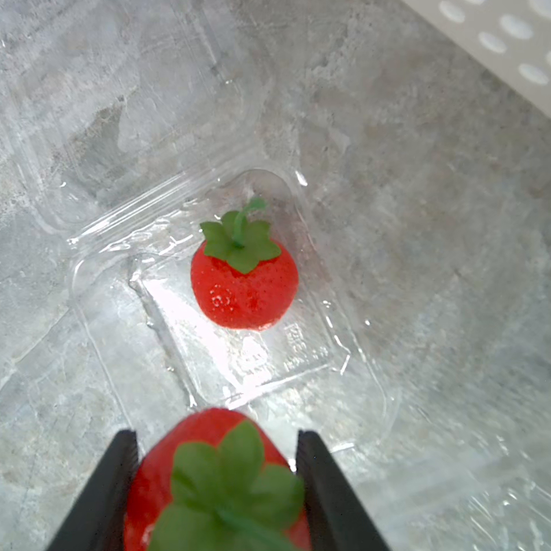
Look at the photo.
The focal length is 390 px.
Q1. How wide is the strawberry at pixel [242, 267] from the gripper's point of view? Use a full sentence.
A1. Width-wise, the strawberry at pixel [242, 267] comes in at 3.7 centimeters.

